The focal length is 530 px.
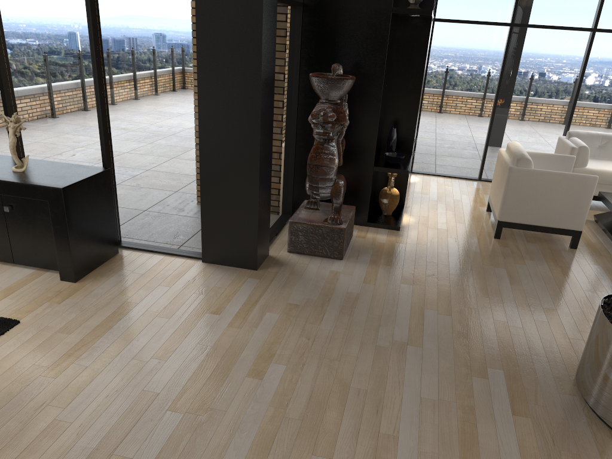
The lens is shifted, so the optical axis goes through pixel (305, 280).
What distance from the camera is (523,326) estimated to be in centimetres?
382

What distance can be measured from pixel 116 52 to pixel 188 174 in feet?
3.38

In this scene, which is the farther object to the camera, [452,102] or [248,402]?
[452,102]

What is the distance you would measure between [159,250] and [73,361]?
1674mm

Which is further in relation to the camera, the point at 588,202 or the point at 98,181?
the point at 588,202

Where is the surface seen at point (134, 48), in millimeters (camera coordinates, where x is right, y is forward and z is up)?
(-1288, 3956, 1735)

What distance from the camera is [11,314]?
354cm

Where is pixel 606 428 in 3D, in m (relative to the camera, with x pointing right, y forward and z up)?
(1.63, 2.86, -0.81)

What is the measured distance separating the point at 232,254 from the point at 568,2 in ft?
18.0

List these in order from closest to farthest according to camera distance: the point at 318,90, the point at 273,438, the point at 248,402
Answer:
the point at 273,438
the point at 248,402
the point at 318,90

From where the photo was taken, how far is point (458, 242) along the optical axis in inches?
208

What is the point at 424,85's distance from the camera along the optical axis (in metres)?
7.23

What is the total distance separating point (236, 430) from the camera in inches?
105

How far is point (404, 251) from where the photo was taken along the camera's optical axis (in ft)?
16.4

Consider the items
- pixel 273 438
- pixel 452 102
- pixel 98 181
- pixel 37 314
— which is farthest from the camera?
pixel 452 102

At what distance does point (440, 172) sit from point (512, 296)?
3885 millimetres

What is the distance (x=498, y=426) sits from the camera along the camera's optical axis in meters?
2.82

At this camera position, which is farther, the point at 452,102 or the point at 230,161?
the point at 452,102

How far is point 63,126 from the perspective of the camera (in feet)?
14.3

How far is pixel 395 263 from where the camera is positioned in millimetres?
4719

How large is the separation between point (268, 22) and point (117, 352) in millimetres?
2465

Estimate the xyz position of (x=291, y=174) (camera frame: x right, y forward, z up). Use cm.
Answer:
(-15, 547, 109)

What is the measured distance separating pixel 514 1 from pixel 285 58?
3.74m
